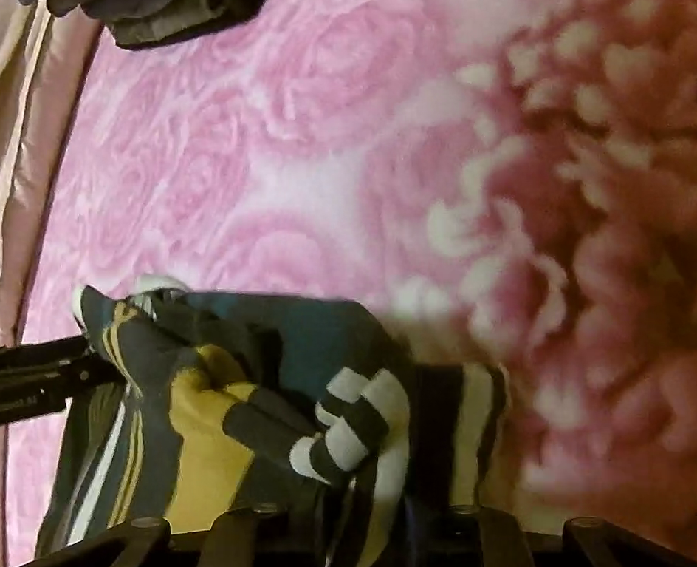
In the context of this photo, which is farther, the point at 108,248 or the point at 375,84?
the point at 108,248

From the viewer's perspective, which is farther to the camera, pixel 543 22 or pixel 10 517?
pixel 10 517

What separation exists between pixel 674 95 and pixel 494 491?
145 mm

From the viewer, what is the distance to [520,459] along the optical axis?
164 mm

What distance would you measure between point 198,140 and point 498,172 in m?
0.23

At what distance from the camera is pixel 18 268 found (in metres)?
0.53

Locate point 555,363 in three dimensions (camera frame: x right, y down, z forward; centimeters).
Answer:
(6.5, 2.4, 16.4)

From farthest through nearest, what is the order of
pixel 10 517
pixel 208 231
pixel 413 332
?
pixel 10 517, pixel 208 231, pixel 413 332

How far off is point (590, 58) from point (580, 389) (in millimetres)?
117

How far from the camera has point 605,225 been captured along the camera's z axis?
0.16 meters

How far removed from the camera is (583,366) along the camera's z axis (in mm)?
158

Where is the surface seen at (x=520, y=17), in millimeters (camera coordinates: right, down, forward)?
(68, -109, 197)

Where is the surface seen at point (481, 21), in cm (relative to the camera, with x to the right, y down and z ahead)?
(5.4, -11.3, 21.1)

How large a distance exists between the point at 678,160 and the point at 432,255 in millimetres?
94

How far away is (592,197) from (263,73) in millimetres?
225

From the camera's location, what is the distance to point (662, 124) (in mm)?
152

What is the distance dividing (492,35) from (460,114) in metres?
0.04

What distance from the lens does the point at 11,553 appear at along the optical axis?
0.49m

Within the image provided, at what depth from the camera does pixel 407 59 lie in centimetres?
23.4

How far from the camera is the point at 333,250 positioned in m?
0.24

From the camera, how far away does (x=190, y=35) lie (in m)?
0.40

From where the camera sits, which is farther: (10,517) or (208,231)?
(10,517)

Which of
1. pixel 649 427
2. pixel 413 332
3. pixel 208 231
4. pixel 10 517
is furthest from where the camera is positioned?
pixel 10 517
